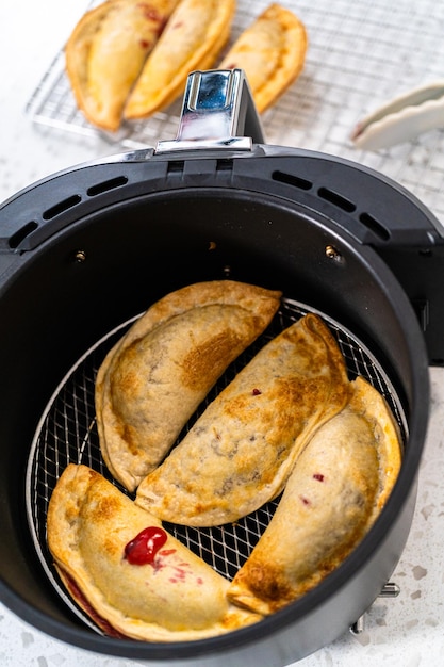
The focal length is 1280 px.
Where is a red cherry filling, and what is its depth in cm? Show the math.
Location: (145, 546)
Edges: (128, 562), (163, 530)
Size in pixels = √((163 - 128)² + (562 - 530)²) = 47 px
True size ≈ 2.5 cm
Distance from the camera = focal length × true size / size in pixels = 1280 × 2.5 / 47 = 68.1 cm
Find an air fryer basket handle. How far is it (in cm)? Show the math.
Location: (216, 114)
Edges: (155, 153), (250, 91)
Size in pixels = √((250 - 155)² + (153 - 91)²) = 113 px
True size ≈ 6.4 cm
Distance from the camera = focal length × true size / size in pixels = 1280 × 6.4 / 113 = 72.5 cm
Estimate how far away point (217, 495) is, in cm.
70.5
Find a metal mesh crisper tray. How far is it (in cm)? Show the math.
Location: (83, 446)
Edges: (26, 491), (387, 376)
Size in pixels = √((387 - 26)² + (491 - 376)²) = 379 px
True size ≈ 21.9 cm
Distance from the camera = focal length × true size / size in pixels = 1280 × 21.9 / 379 = 74.0 cm
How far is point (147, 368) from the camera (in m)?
0.737
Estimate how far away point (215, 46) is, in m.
0.928
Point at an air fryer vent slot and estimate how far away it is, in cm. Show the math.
Location: (107, 185)
Edges: (86, 193), (127, 178)
Size in pixels = √((127 - 86)² + (193 - 178)²) = 44 px
True size ≈ 2.4 cm
Distance from the camera = focal length × true size / size in pixels = 1280 × 2.4 / 44 = 69.8 cm
